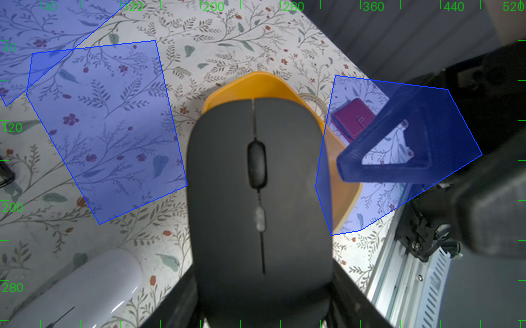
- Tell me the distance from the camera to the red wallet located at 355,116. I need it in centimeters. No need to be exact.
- 41 centimetres.
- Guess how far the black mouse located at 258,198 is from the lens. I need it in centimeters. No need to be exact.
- 7 centimetres.
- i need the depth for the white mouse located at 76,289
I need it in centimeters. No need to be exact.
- 17 centimetres.
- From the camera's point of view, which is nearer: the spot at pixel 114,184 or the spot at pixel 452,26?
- The spot at pixel 114,184.
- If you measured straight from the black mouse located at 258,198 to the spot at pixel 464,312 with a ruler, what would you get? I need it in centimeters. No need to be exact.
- 50 centimetres.
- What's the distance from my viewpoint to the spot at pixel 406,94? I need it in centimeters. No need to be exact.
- 11 centimetres.
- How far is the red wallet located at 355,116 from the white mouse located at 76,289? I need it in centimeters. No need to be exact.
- 49 centimetres.
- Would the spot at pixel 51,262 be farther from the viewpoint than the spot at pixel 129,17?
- No.
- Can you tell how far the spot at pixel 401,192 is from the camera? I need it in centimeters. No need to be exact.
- 39 centimetres.
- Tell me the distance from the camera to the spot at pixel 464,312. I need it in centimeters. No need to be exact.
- 33 centimetres.
